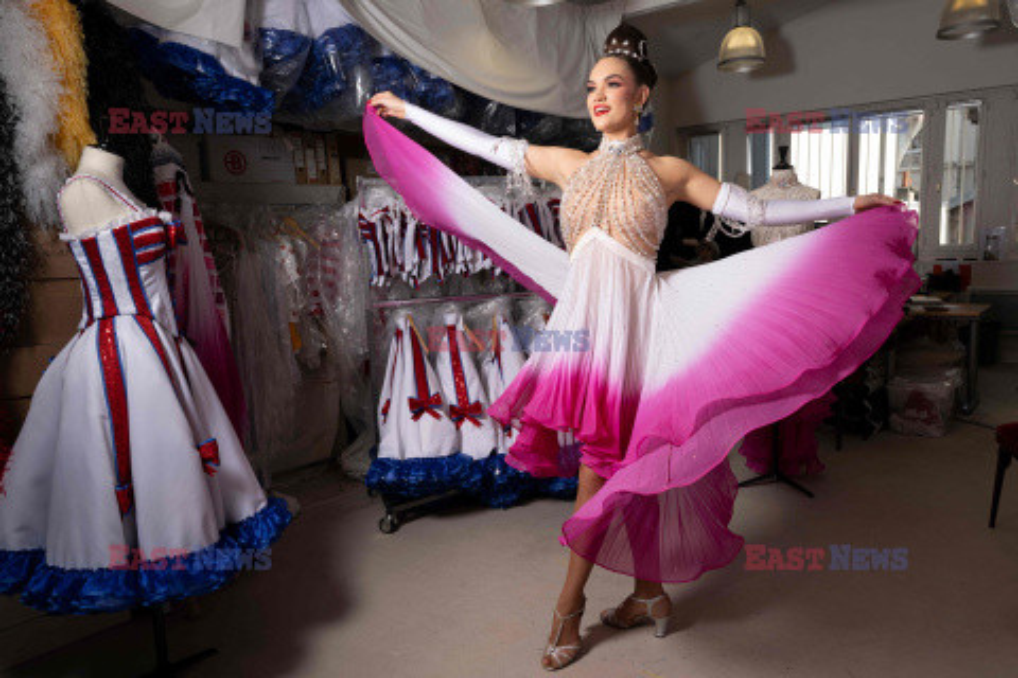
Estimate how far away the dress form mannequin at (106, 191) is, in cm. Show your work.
Edge pixels: (64, 234), (138, 199)
Real size ≈ 19.7 cm
Size in pixels = √((138 − 64)² + (234 − 199)²) = 82 px
Focal length ≈ 680 px
Distance from the camera = focal length × real size / size in pixels = 680 × 19.7 / 82 = 163.4 cm
